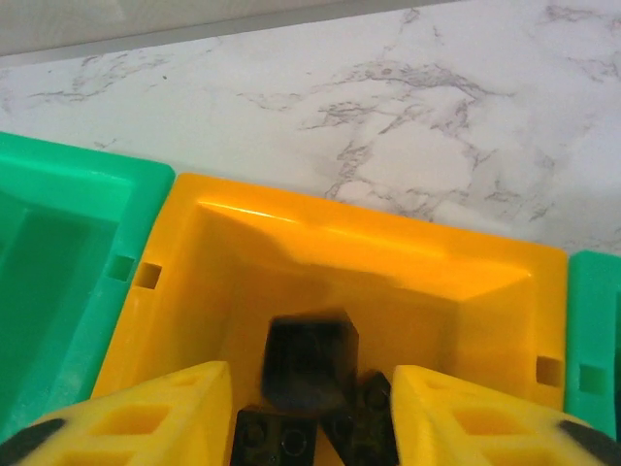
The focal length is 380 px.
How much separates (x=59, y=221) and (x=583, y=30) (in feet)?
1.041

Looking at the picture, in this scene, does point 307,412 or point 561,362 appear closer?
point 561,362

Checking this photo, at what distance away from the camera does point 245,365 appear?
173 mm

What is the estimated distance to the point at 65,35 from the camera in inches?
9.56

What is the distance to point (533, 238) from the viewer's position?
19.1cm

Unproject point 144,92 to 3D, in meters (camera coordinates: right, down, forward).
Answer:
(-0.098, -0.084, 0.223)

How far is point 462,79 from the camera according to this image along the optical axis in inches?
8.65

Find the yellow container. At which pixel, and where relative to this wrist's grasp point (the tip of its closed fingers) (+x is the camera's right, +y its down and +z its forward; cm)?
(388,272), offset (2.8, -2.3, 4.6)

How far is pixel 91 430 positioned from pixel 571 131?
0.812 ft

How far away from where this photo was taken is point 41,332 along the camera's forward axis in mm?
181

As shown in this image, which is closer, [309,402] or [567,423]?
[567,423]

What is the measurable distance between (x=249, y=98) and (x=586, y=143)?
0.616ft

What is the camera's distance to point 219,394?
0.083m

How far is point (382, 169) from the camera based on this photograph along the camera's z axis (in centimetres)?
20.4

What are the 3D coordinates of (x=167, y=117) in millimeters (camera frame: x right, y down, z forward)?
(-82, -68, 217)

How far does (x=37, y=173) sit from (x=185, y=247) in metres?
0.062

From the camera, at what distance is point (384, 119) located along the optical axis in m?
0.213

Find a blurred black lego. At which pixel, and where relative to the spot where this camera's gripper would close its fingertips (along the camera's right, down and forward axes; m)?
(309, 364), offset (-0.001, 0.010, 0.044)

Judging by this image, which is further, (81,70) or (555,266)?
(81,70)
